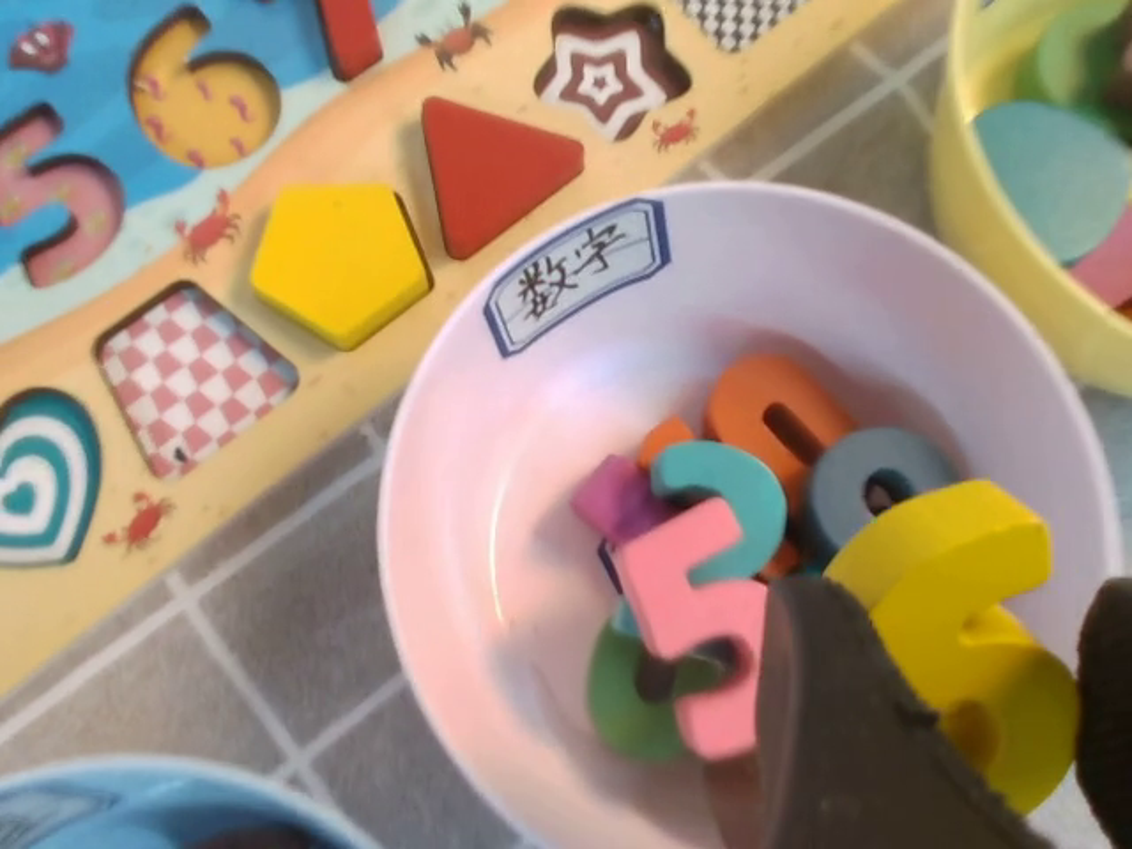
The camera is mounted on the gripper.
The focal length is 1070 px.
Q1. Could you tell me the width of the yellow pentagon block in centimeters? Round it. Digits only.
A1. 3

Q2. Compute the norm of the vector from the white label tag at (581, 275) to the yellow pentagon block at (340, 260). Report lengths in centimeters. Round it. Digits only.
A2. 6

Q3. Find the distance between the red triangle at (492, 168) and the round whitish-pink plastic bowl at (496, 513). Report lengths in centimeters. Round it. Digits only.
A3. 8

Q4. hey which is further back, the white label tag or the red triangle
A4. red triangle

